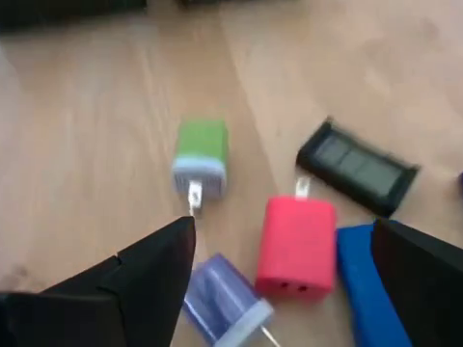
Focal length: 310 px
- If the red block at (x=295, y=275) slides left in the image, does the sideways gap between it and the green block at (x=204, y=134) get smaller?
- yes
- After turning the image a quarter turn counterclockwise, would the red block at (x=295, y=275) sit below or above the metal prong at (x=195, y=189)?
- above
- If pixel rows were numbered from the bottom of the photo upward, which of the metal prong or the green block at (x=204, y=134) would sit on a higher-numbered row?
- the green block
